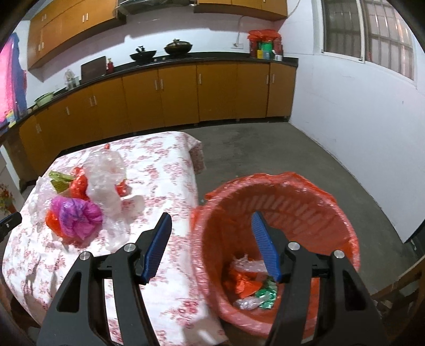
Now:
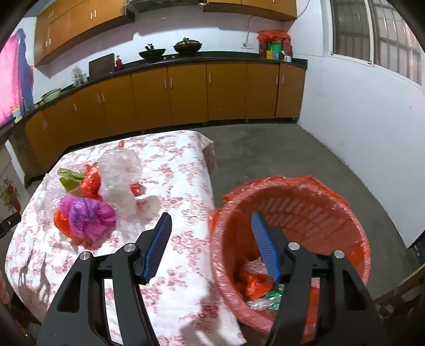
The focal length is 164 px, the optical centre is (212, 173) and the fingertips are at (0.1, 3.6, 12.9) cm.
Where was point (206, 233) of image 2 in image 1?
[187, 230]
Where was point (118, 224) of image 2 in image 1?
[104, 222]
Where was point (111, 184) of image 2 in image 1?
[97, 184]
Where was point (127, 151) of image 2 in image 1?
[112, 153]
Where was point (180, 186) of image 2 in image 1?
[164, 185]
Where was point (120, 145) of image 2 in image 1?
[106, 147]
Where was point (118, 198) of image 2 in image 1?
[104, 197]
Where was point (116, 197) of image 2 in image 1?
[101, 197]
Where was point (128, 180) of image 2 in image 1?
[113, 181]
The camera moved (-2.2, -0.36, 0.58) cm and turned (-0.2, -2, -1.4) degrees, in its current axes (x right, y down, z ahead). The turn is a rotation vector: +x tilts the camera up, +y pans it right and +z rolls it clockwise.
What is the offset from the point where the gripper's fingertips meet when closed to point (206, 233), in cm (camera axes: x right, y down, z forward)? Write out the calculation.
Match in image 1: (187, 230)
Lens distortion: small
Without the rotation = (187, 230) rotated by (0.2, 2, 1.4) degrees = (191, 229)
Parallax in x = 191 − 206 = -15 px
Pixels from centre = 191 − 212 = -21 px
Depth = (focal length × move right − pixels from centre × move ahead) ÷ parallax = (164 × (-2.2) − (-21) × 0.58) ÷ (-15) = (-360.8 − (-12.18)) ÷ (-15) = -348.62 ÷ (-15) = 23.2 cm
Right of the camera ≈ -0.9 cm
Down from the camera ≈ 9.0 cm
Offset = (right, down, depth) − fingertips = (-0.9, 9.0, 23.2) − (0.1, 3.6, 12.9) = (-1.0, 5.4, 10.3) cm
If I closed now, would that point be between the fingertips? no
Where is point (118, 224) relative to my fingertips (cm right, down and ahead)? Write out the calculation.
Match in image 1: (104, 222)
Lens distortion: too large to triangulate
Estimated depth ≈ 20.8 cm
Right of the camera ≈ -14.1 cm
Down from the camera ≈ 7.6 cm
Offset = (right, down, depth) − fingertips = (-14.1, 7.6, 20.8) − (0.1, 3.6, 12.9) = (-14.2, 4.0, 7.9) cm
If I closed now, would that point be between the fingertips? no
